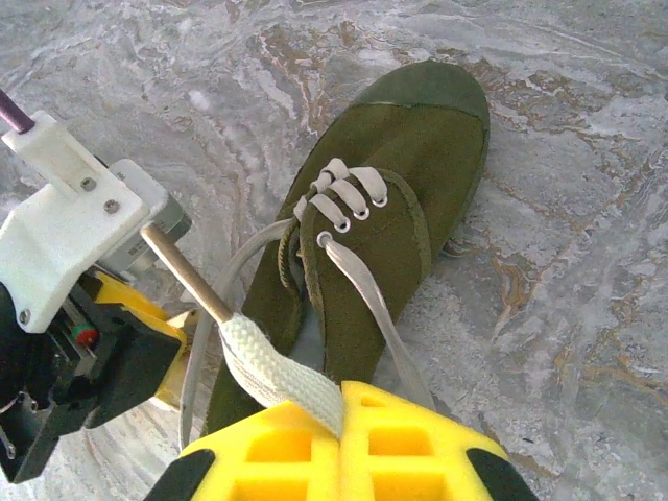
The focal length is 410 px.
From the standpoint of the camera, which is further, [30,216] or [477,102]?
[477,102]

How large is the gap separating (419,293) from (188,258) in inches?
6.40

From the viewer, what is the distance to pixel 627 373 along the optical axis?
0.614 feet

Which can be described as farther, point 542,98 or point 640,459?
point 542,98

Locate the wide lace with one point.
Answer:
(266, 365)

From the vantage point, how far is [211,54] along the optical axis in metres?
0.372

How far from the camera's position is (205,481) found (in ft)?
0.186

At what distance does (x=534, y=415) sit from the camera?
0.191 m

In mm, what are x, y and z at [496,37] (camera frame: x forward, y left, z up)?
(285, -114, 151)

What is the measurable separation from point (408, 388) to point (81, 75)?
0.449 metres

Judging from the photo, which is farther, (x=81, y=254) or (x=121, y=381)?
(x=121, y=381)

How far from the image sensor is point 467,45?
0.290m

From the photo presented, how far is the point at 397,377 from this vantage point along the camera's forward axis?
0.707 feet

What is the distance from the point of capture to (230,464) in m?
0.060

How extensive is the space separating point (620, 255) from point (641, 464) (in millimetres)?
97

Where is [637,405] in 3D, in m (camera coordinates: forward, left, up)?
(0.181, -0.136, -0.070)

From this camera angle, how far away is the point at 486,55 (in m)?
0.281

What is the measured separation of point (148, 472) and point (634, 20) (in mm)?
408

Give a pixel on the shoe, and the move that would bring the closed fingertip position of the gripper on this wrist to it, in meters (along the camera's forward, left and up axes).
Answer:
(407, 188), offset (0.109, -0.035, 0.066)
